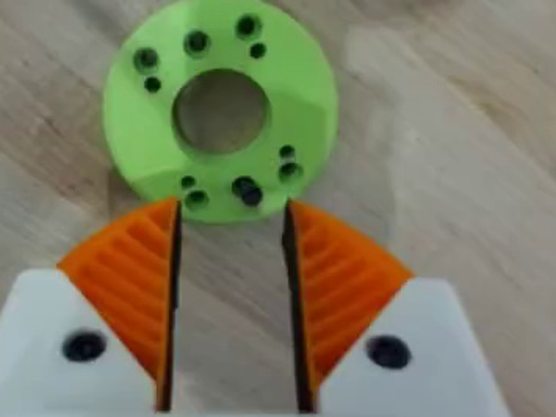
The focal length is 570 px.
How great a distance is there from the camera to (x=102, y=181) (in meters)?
0.23

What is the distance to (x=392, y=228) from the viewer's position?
26.8 cm

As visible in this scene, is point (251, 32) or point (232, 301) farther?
point (232, 301)

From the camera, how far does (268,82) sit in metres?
0.21

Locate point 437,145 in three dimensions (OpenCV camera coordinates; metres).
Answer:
(0.069, -0.028, 0.256)

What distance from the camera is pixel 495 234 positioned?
278 millimetres

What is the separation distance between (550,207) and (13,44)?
0.802 ft

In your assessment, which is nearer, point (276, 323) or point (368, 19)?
point (368, 19)

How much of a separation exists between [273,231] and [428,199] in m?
0.07

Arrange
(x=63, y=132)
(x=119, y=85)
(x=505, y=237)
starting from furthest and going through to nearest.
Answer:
(x=505, y=237), (x=63, y=132), (x=119, y=85)

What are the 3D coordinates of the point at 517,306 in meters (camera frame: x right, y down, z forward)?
(0.118, 0.048, 0.296)

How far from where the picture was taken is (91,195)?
236 mm

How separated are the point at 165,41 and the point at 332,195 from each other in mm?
100

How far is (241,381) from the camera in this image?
28.6cm

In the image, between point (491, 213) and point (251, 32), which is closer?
point (251, 32)

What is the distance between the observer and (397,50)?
237mm

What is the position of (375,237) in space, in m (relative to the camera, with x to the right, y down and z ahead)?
(0.044, 0.013, 0.268)

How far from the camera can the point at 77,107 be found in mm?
222

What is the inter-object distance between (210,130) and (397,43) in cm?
8.3

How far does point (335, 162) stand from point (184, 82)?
0.08 metres

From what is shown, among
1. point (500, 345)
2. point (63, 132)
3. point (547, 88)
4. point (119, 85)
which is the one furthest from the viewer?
point (500, 345)

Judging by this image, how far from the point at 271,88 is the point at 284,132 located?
0.02 meters

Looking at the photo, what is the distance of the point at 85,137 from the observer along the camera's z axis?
22.7 cm
